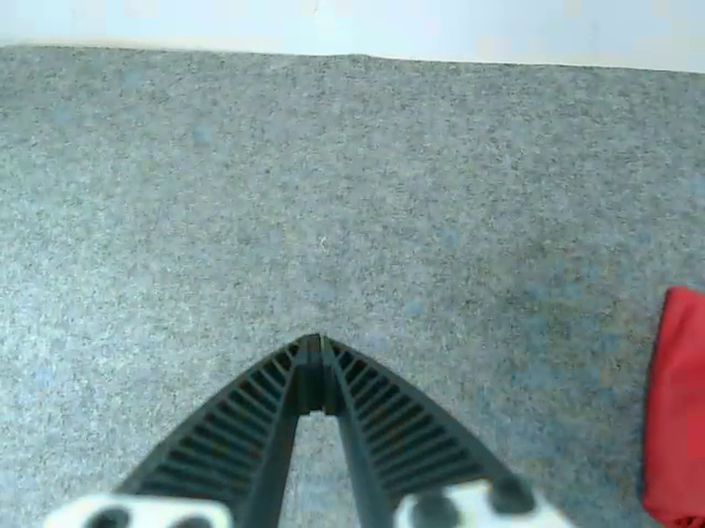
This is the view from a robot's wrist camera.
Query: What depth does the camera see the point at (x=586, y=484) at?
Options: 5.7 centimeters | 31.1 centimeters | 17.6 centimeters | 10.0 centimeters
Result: 31.1 centimeters
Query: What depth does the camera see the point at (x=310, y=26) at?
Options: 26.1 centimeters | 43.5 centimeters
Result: 43.5 centimeters
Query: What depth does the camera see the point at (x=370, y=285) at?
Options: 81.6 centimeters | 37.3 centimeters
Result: 37.3 centimeters
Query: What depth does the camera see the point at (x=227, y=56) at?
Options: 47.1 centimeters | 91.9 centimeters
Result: 47.1 centimeters
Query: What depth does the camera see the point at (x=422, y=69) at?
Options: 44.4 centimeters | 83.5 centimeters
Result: 44.4 centimeters
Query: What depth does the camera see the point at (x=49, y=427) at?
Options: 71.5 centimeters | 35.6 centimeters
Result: 35.6 centimeters
